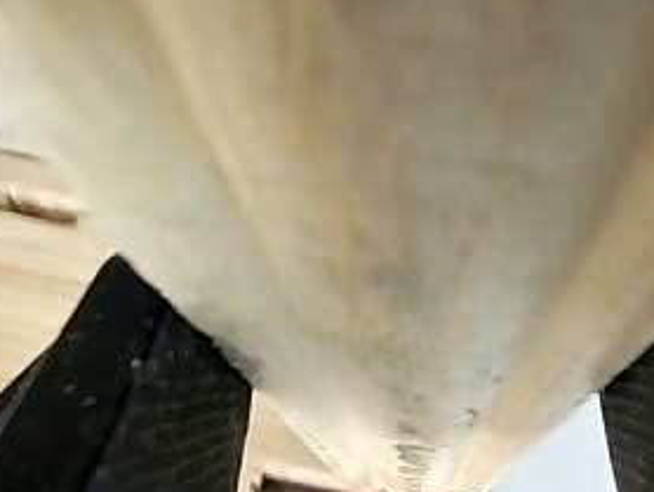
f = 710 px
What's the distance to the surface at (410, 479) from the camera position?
105 millimeters
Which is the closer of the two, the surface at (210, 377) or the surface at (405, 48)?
the surface at (405, 48)
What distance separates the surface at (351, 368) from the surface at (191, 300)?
17 millimeters
